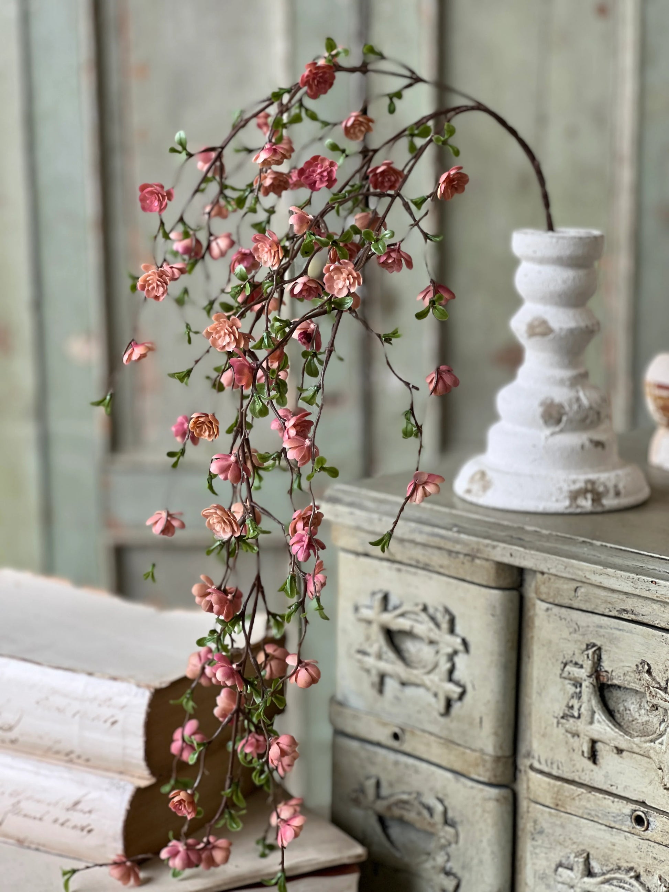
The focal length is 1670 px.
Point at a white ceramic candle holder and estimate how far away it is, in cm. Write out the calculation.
Position in the image: (552, 395)
Edges: (549, 513), (560, 229)
Size in the image = sqrt((560 - 549)**2 + (513 - 229)**2) = 284 px
Actual size ~ 20.2 cm
Depth = focal length * actual size / size in the image = 1670 * 20.2 / 284 = 118.8 cm
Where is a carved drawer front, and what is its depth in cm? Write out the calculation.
Position in the image: (428, 652)
Edges: (339, 577), (512, 722)
Size in the image = sqrt((512 - 339)**2 + (722 - 577)**2) = 226 px
Actual size ~ 16.0 cm
Depth = focal length * actual size / size in the image = 1670 * 16.0 / 226 = 118.2 cm
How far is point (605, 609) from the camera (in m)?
1.089
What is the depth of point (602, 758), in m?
1.103
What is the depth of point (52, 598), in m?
1.314
